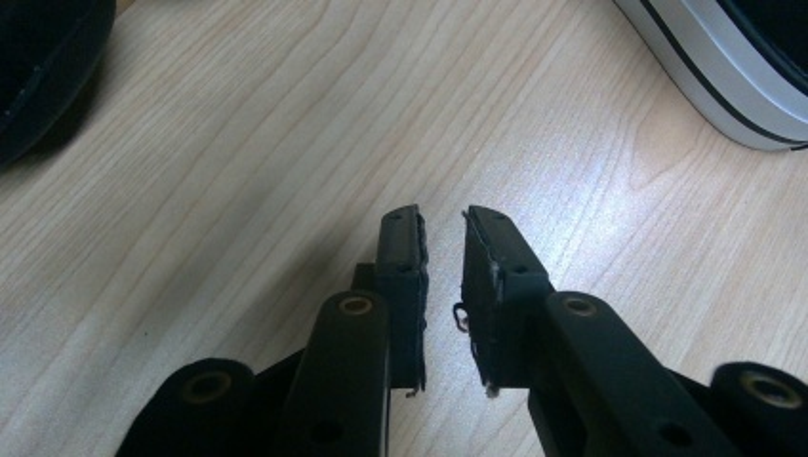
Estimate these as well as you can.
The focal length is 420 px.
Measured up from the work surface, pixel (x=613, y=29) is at 0 cm.
